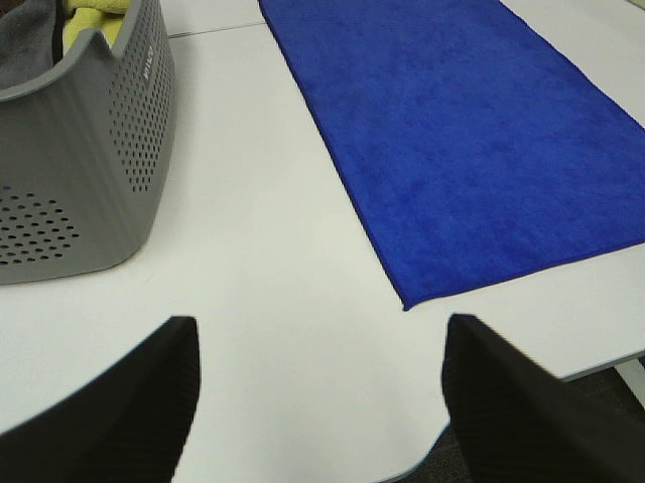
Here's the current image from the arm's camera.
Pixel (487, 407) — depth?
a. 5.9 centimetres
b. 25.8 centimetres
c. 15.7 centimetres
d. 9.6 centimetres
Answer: d. 9.6 centimetres
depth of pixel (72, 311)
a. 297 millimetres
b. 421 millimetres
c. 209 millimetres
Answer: b. 421 millimetres
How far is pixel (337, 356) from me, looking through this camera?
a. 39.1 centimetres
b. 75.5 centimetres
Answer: a. 39.1 centimetres
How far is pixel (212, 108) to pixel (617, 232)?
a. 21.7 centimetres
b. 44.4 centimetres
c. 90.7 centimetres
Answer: b. 44.4 centimetres
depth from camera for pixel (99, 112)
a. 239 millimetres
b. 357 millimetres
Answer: b. 357 millimetres
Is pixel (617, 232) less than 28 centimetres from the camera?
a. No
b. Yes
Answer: a. No
